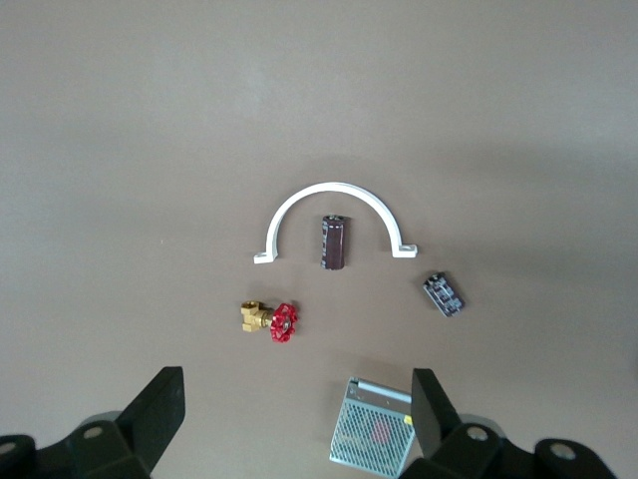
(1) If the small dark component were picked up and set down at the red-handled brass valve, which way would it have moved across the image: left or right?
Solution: left
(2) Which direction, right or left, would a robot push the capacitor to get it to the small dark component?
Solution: right
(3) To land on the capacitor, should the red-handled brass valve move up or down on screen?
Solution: up
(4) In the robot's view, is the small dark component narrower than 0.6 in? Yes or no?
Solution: No
